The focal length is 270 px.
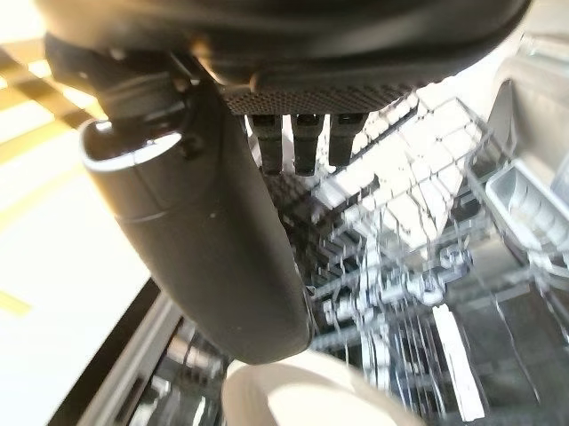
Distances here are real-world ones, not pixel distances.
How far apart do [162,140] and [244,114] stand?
0.167 ft

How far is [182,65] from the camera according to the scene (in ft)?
0.151

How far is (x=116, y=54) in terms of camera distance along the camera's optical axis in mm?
43

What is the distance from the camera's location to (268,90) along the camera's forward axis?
0.059m

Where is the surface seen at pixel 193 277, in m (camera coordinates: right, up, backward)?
(-0.021, -0.013, -0.062)

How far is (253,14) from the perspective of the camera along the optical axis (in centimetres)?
3.9

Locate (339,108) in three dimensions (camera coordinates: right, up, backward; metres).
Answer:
(0.017, 0.034, -0.080)

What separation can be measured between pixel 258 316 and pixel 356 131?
108 millimetres

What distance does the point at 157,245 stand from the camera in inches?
2.23

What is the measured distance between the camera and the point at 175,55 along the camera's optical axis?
46mm

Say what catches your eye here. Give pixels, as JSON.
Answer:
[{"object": "plate", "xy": [302, 395]}]

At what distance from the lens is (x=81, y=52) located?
0.043 metres

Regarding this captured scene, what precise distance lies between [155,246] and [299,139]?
11.3 cm

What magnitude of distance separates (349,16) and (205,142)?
3.1 centimetres

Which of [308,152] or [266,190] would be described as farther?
[308,152]

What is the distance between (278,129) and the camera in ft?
0.430

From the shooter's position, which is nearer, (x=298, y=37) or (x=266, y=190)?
(x=298, y=37)
